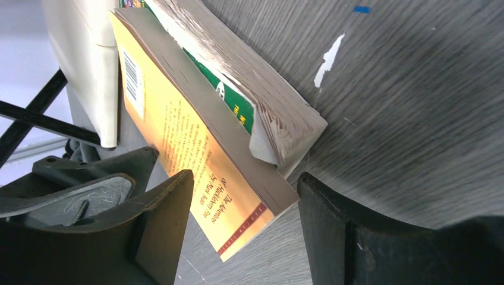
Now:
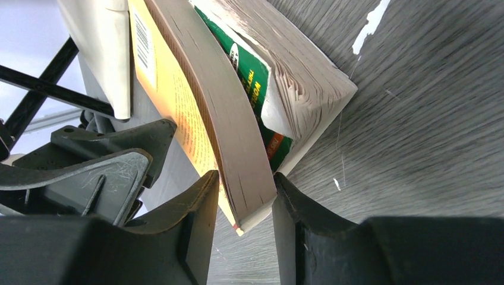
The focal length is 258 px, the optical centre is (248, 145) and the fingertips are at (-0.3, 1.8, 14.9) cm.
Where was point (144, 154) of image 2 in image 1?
[128, 178]
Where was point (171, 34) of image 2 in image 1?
[164, 71]
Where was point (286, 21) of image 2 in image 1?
[264, 63]
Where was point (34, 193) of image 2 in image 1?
[14, 222]
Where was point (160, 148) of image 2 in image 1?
[142, 174]
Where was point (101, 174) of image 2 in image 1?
[85, 199]
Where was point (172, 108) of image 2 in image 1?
[159, 137]
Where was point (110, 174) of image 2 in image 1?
[94, 199]
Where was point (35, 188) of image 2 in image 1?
[15, 216]
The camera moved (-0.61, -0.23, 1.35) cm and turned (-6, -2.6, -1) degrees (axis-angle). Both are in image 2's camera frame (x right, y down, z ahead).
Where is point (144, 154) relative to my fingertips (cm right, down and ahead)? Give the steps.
Same point in image 1: (128, 178)
Lens distortion: small
Corrected for the turn = (128, 178) rotated by (6, 2.6, 1) degrees = (142, 148)
Disparity in y = 148 - 154 = -6 px, too small to triangulate
Estimated depth ≈ 16.5 cm
Right of the camera = (x - centre x) × depth / focal length = (144 - 248) × 16.5 / 258 = -6.7 cm
Down from the camera = (y - centre y) × depth / focal length = (154 - 145) × 16.5 / 258 = 0.6 cm
From the fingertips = (right, down, depth) - fingertips = (-6.7, 0.6, 16.5) - (-0.3, 1.8, 14.9) = (-6.4, -1.2, 1.6) cm
Is that point where the fingertips would close? no
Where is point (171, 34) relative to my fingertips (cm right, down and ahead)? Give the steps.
Same point in image 1: (164, 71)
Lens distortion: small
Corrected for the turn = (164, 71) rotated by (6, 2.6, 1) degrees = (176, 41)
Disparity in y = 41 - 34 = 7 px, too small to triangulate
Estimated depth ≈ 13.3 cm
Right of the camera = (x - centre x) × depth / focal length = (171 - 248) × 13.3 / 258 = -4.0 cm
Down from the camera = (y - centre y) × depth / focal length = (34 - 145) × 13.3 / 258 = -5.7 cm
From the fingertips = (right, down, depth) - fingertips = (-4.0, -5.7, 13.3) - (-0.3, 1.8, 14.9) = (-3.7, -7.5, -1.6) cm
Is that point where the fingertips would close? no
